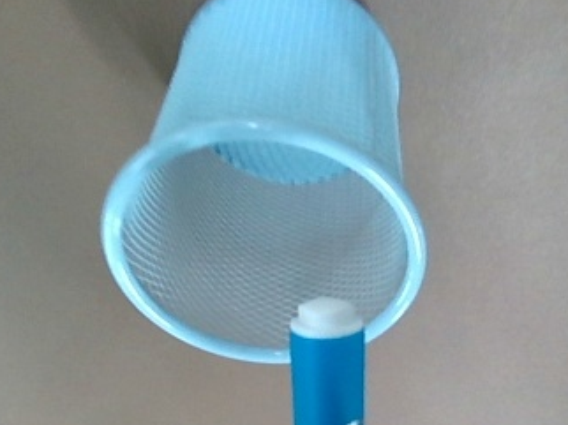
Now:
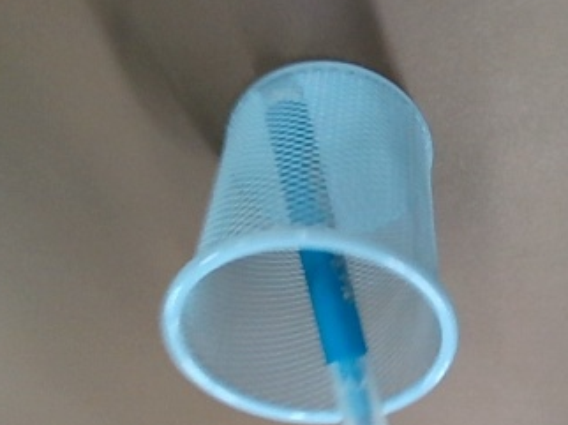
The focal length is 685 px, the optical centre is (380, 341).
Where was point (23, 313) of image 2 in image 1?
out of view
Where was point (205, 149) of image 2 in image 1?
[158, 81]
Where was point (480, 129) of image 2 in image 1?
[448, 51]
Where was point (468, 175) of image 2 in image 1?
[438, 105]
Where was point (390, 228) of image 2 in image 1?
[346, 123]
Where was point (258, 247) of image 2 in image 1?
[199, 140]
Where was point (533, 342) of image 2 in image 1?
[518, 297]
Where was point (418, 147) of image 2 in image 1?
[381, 64]
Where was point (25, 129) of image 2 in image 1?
out of view
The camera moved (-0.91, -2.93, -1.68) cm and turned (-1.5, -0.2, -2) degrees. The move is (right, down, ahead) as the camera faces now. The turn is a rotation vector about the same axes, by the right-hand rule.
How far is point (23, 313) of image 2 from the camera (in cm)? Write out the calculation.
In image 1: out of view, so can't triangulate
Estimated depth ≈ 34.3 cm
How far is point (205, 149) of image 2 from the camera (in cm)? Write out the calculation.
In image 1: (158, 81)
Lens distortion: small
Without the rotation = (158, 81) rotated by (1.5, 0.2, 2) degrees = (168, 53)
Shift in y = 53 − 149 = -96 px
Pixels from centre = 53 − 341 = -288 px
Depth = (focal length × move down − pixels from centre × move ahead) / shift = (685 × (-2.93) − (-288) × (-1.68)) / (-96) = (-2007.05 − 483.84) / (-96) = -2490.89 / (-96) = 25.9 cm
